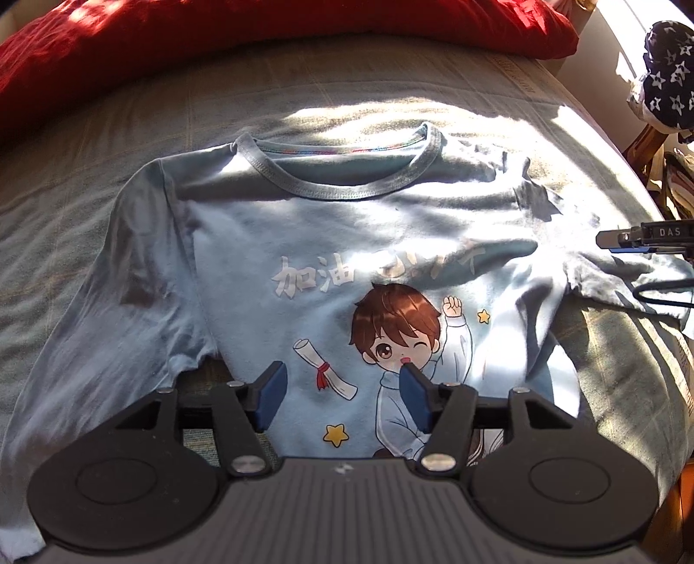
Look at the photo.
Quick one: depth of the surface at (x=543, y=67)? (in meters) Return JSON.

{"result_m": 0.503}

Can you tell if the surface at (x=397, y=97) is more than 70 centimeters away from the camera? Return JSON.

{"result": false}

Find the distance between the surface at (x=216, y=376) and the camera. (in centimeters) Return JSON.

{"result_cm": 19.2}

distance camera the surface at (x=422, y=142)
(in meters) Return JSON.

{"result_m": 0.296}

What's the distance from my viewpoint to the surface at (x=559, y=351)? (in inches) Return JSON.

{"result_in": 8.3}

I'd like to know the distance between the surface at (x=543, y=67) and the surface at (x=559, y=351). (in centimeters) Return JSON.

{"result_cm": 70.9}

